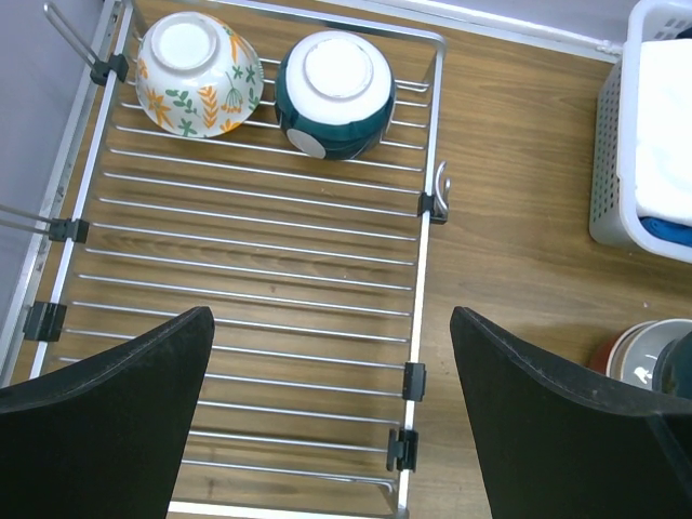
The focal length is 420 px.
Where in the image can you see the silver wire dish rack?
[260,270]

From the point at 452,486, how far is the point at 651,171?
34.3 cm

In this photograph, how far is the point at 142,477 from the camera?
0.101 metres

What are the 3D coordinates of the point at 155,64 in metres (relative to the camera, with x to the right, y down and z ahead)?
(-0.164, -0.170, 0.356)

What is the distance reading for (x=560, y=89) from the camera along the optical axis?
1.645 feet

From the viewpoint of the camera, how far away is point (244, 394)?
1.313 ft

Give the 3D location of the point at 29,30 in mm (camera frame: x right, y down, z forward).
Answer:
(-308, -225, 405)

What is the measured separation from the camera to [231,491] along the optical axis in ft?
1.257

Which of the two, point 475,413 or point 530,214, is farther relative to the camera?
point 530,214

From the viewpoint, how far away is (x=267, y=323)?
0.415 metres

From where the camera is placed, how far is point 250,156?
44.6 cm

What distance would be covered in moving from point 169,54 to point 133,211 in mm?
157

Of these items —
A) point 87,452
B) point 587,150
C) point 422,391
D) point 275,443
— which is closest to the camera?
point 87,452

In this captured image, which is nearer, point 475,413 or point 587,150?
point 475,413

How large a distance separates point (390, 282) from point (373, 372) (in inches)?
3.60

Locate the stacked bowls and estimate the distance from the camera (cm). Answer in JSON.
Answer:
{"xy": [637, 351], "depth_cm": 35.5}

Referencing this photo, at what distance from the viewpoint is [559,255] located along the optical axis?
1.510 feet

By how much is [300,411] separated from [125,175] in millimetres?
295

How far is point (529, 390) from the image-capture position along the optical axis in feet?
0.284
